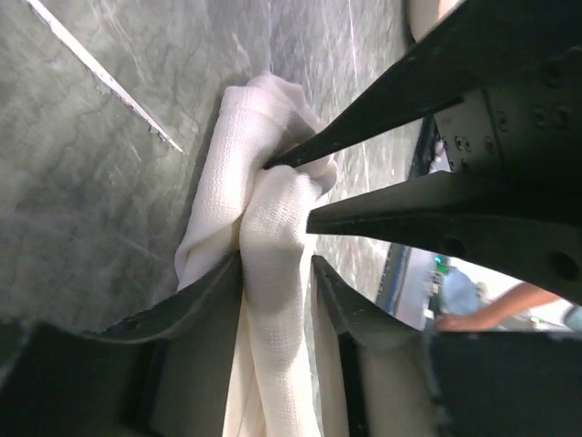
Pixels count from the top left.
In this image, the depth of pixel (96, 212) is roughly 10.1 centimeters.
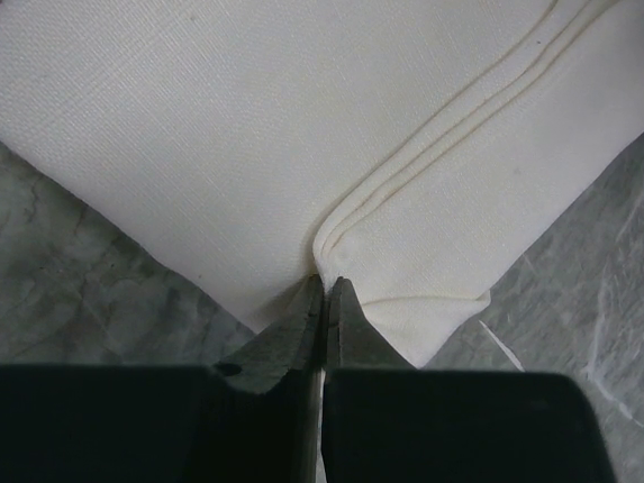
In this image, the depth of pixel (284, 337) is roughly 9.2 centimeters.
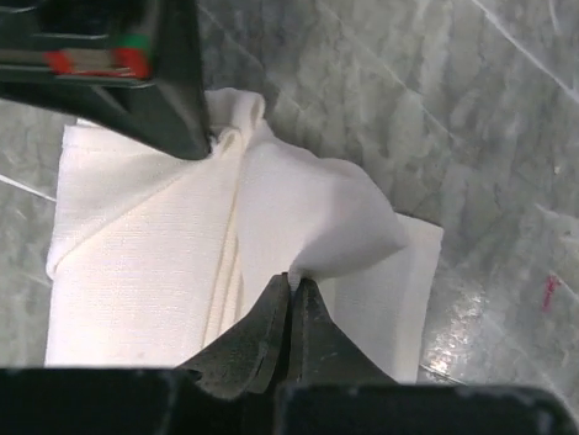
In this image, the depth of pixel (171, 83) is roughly 12.4 centimeters.
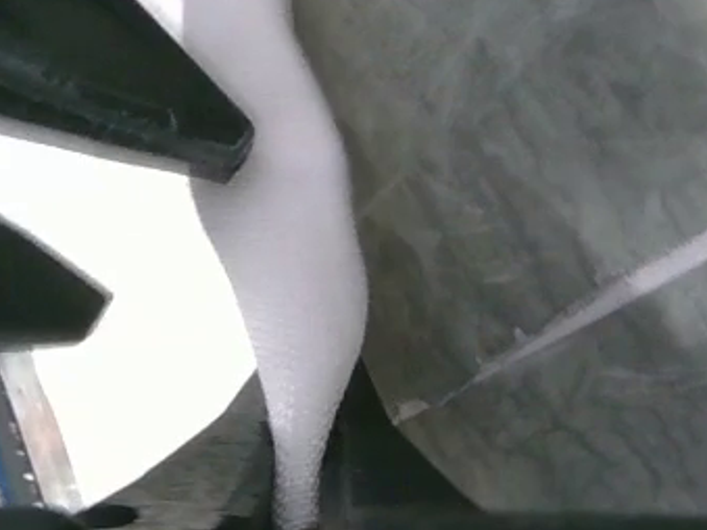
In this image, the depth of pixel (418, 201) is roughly 13.8 centimeters.
